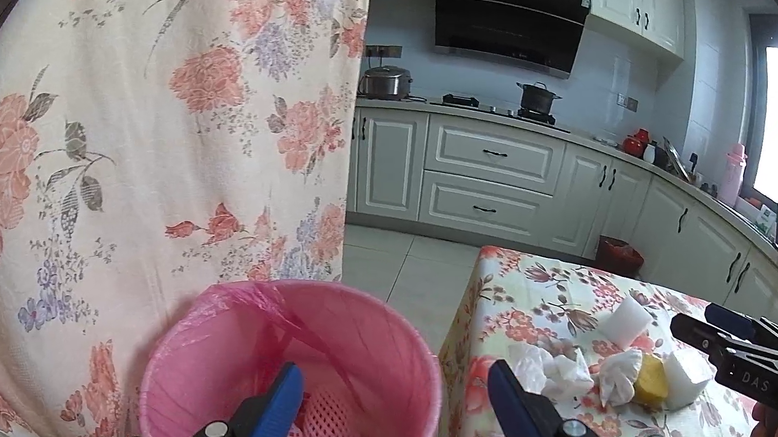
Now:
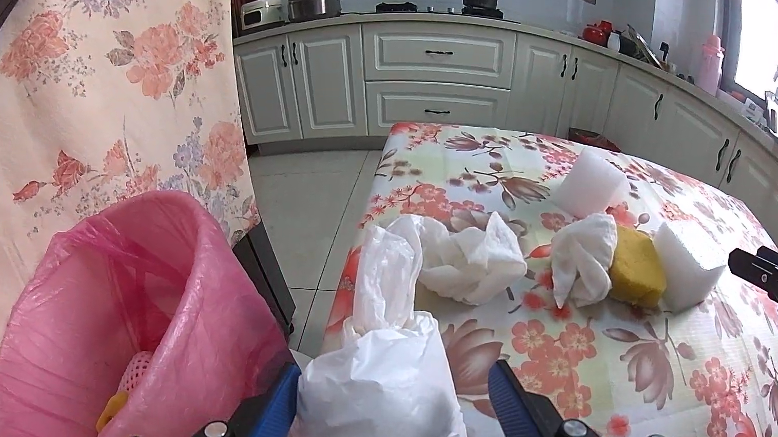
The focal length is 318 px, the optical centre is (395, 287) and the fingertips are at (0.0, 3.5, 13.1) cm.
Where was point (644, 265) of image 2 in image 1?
[655, 381]
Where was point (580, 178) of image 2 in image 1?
[622, 319]
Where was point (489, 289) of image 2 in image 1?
[569, 394]
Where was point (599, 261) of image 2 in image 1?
[629, 379]
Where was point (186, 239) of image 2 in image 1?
[357, 328]
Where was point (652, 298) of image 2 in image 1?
[657, 402]
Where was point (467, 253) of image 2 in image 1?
[563, 373]
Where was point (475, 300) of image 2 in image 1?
[558, 400]
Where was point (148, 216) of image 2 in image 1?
[322, 300]
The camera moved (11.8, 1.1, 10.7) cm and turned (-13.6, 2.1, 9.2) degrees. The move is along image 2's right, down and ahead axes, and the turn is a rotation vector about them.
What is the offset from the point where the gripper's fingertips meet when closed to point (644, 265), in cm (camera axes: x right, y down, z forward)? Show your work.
In image 1: (655, 381)
Lens distortion: too large to triangulate
Depth ~ 18.4 cm
Right of the camera ~ 18.7 cm
Down from the camera ~ -1.6 cm
From the fingertips = (right, down, depth) - fingertips = (18.7, -1.6, 18.4) - (0.0, 3.5, 13.1) = (18.7, -5.1, 5.3) cm
Between the fingers? no
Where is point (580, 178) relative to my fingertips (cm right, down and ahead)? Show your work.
In image 1: (622, 319)
Lens distortion: too large to triangulate
Depth ~ 25.2 cm
Right of the camera ~ 17.6 cm
Down from the camera ~ -10.4 cm
From the fingertips = (right, down, depth) - fingertips = (17.6, -10.4, 25.2) - (0.0, 3.5, 13.1) = (17.6, -13.9, 12.1) cm
Between the fingers? no
